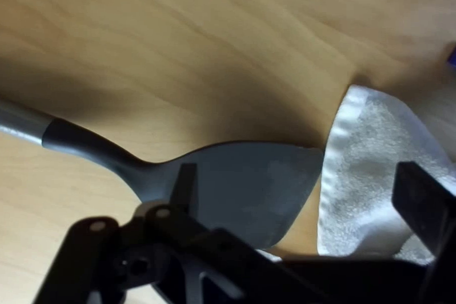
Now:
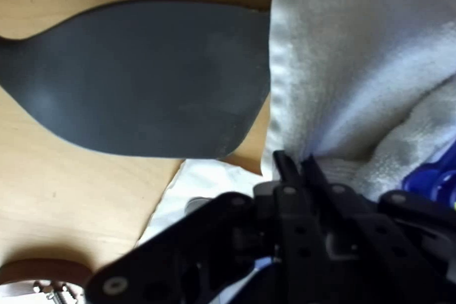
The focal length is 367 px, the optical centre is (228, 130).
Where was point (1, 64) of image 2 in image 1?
[139, 177]
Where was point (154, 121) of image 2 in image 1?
[224, 218]
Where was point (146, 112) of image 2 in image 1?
[220, 212]
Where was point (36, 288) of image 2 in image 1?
out of view
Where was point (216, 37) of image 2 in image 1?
[274, 163]
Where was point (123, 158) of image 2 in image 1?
hidden
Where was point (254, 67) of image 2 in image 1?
[297, 183]
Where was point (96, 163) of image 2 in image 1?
hidden
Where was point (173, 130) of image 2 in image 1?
[235, 226]
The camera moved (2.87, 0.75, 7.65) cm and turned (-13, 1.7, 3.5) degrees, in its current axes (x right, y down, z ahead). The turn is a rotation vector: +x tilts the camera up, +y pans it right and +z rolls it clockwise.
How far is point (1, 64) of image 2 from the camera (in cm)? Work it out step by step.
Match in image 1: (139, 177)
Lens distortion: small
Corrected for the turn = (139, 177) rotated by (13, -1.7, -3.5) degrees = (128, 99)
Disparity in x = 128 - 1 = 127 px
Pixels from centre = 128 - 228 = -100 px
Depth = (focal length · move right - pixels from centre · move ahead) / disparity = (367 · 2.87 - (-100) · 7.65) / 127 = (1053.29 - (-765)) / 127 = 1818.29 / 127 = 14.3 cm
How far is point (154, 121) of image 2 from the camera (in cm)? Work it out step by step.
Match in image 1: (224, 218)
Lens distortion: small
Corrected for the turn = (224, 218) rotated by (13, -1.7, -3.5) degrees = (216, 134)
Disparity in x = 216 - 154 = 62 px
Pixels from centre = 216 - 228 = -12 px
Depth = (focal length · move right - pixels from centre · move ahead) / disparity = (367 · 2.87 - (-12) · 7.65) / 62 = (1053.29 - (-91.8)) / 62 = 1145.09 / 62 = 18.5 cm
